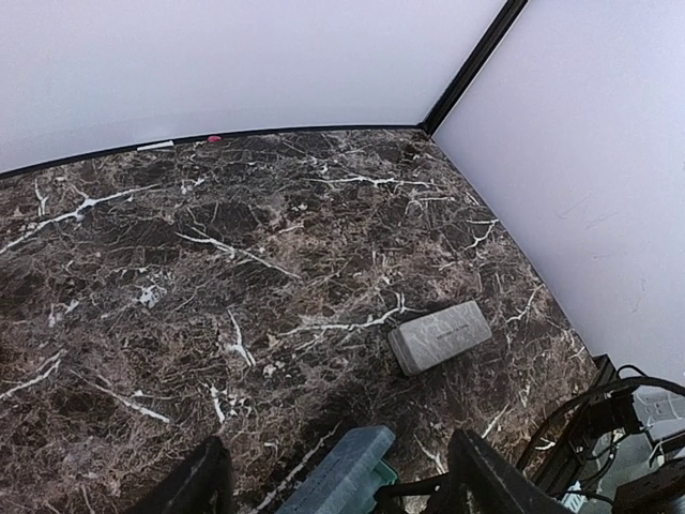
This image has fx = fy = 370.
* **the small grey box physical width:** 6.3 cm
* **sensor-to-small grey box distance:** 44.8 cm
